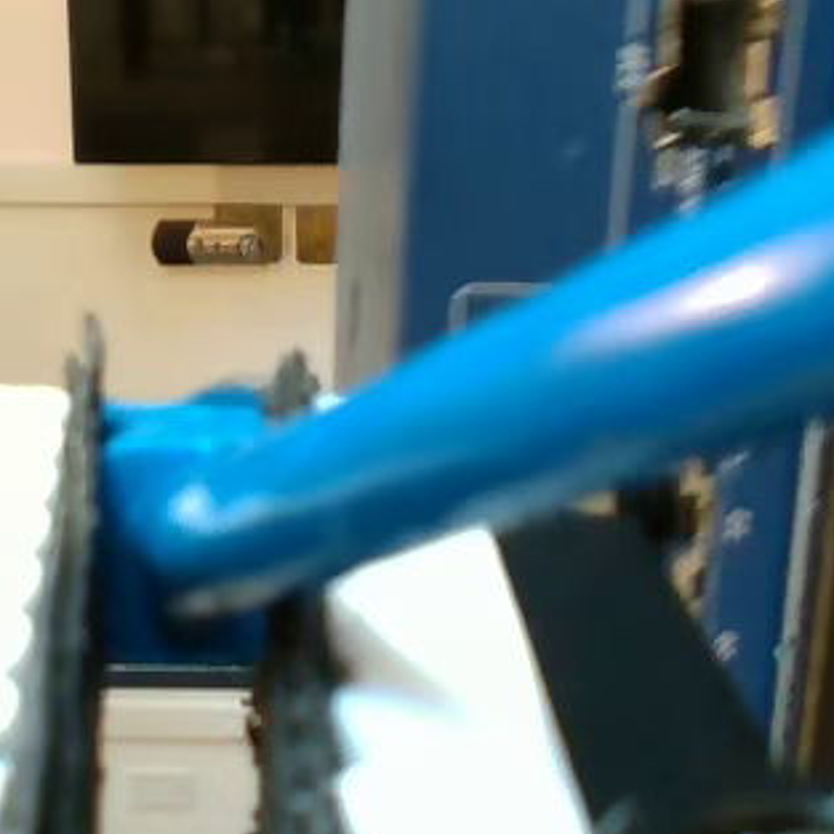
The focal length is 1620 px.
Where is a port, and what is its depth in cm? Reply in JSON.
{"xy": [710, 86], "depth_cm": 16.4}
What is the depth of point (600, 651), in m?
0.081
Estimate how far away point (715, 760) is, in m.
0.073
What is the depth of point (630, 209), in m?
0.169
